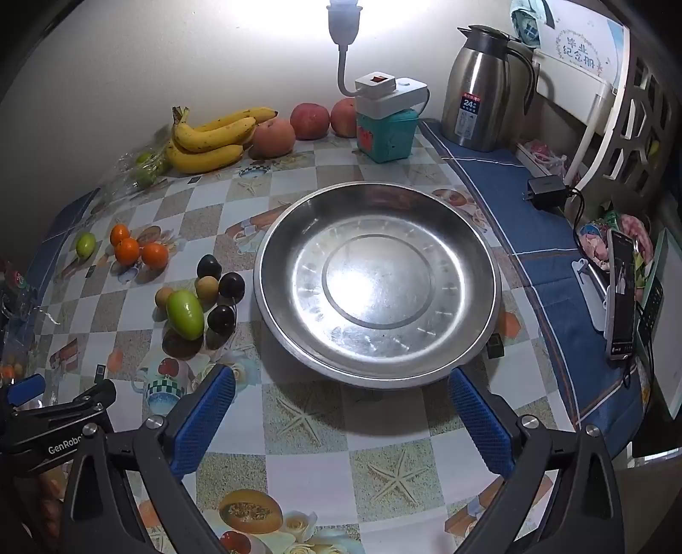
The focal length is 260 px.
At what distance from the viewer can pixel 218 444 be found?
0.176 m

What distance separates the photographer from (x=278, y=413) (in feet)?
0.632

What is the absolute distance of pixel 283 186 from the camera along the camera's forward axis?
13.40 inches

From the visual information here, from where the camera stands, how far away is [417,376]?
176 millimetres

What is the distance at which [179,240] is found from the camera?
0.298 metres

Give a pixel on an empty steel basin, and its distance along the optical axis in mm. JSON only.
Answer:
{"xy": [377, 284], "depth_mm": 255}

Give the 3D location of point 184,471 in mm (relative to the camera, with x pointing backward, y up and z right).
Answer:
(-56, -54, -47)

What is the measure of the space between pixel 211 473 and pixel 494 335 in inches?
11.25

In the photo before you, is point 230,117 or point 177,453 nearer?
point 177,453

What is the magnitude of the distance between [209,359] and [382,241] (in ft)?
0.715

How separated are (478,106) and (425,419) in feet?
1.655

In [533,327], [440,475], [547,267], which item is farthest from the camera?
[547,267]

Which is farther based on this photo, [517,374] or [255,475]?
[517,374]

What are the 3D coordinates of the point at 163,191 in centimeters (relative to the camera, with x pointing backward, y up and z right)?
(-36.3, 18.1, -31.5)

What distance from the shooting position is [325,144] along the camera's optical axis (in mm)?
407

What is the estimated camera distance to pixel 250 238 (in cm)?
29.1

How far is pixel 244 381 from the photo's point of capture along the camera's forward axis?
0.207 metres

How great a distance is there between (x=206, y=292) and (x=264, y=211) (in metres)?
0.136
